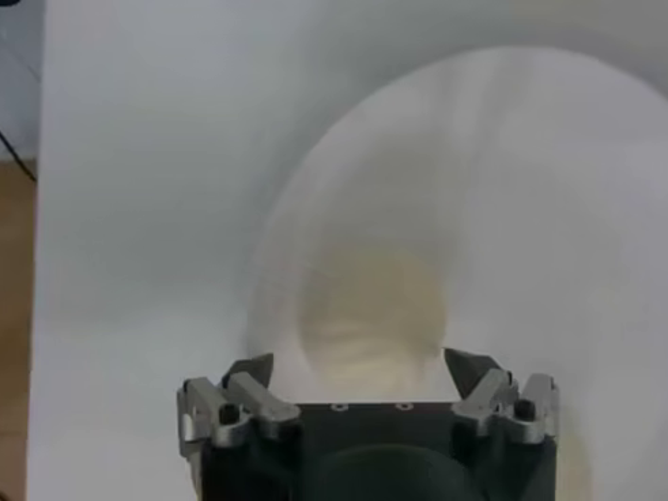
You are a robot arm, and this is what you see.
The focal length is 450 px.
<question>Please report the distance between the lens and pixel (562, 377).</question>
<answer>about 28.7 cm</answer>
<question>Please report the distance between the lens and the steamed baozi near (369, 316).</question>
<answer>about 25.2 cm</answer>
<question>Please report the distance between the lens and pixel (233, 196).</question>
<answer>about 24.7 cm</answer>
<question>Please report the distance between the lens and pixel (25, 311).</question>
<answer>about 96.4 cm</answer>
